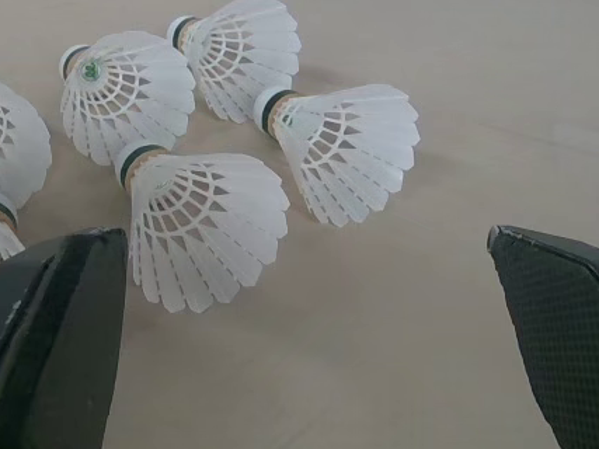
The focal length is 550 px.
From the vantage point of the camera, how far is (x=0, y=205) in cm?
19.7

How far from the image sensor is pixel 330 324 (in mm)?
195

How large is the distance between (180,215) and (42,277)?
129 millimetres

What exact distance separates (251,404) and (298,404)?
14mm

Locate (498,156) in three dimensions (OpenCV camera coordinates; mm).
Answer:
(99, -34, 281)

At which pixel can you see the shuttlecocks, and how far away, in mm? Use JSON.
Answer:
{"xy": [205, 223], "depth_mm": 196}

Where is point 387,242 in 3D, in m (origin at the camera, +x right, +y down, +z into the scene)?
(0.036, 0.007, 0.231)

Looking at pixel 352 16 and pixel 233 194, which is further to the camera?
pixel 352 16

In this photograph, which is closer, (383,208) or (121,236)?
(121,236)

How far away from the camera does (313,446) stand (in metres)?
0.163

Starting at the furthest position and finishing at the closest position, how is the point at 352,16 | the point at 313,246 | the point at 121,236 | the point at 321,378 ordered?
the point at 352,16 > the point at 313,246 > the point at 321,378 > the point at 121,236

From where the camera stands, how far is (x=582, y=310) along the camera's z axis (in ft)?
0.257

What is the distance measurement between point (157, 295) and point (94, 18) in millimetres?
226

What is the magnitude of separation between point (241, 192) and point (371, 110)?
72mm

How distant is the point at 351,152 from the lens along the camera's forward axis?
9.20 inches

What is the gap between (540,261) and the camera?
0.089m

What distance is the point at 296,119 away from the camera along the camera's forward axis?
249mm

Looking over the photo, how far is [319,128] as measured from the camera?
0.243m
